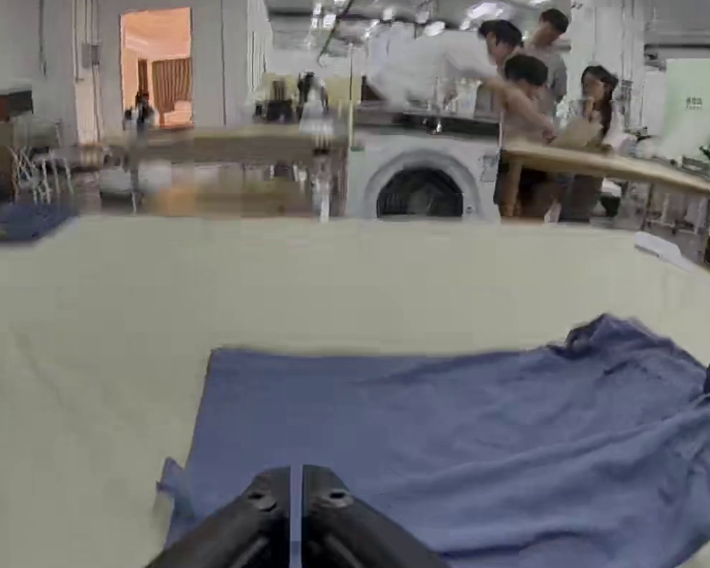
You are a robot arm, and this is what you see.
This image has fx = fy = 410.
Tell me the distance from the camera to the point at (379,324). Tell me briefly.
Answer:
About 527 mm.
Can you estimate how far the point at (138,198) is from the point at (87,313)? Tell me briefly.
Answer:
About 1346 mm, straight-line.
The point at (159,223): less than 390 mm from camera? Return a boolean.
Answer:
false
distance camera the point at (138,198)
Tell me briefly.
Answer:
Depth: 1607 mm.
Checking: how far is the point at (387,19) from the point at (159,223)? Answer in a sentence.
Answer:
I'd say 8559 mm.
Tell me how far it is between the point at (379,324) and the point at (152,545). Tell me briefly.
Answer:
roughly 371 mm
